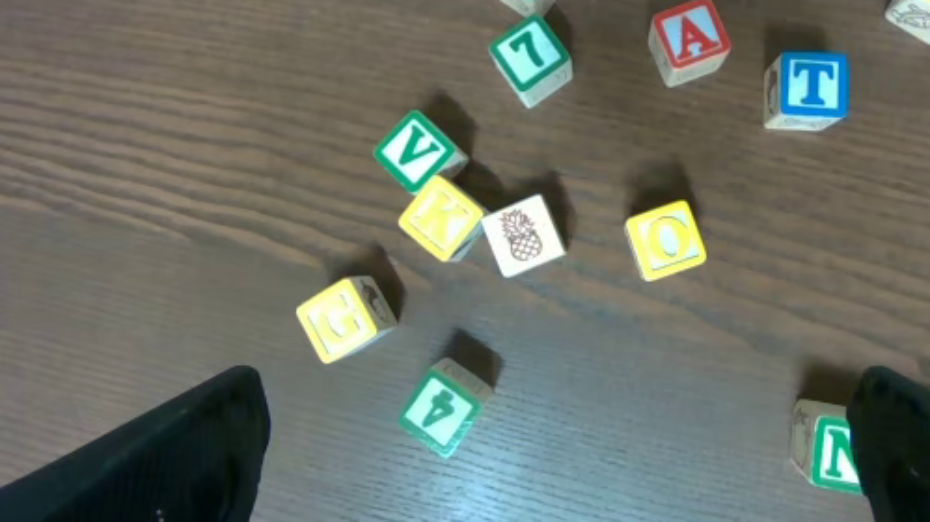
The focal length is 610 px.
Tell me the distance from the camera to the yellow-faced cube near 662,232. (Unit: inches)
Answer: ~10.8 inches
Teleop here, how wide is the blank yellow cube near 347,317 so I can set the jaws, in inches?
Answer: ~1.5 inches
Measure the width of the yellow-faced cube near 662,232 from the image. (Unit: inches)
Answer: ~1.2 inches
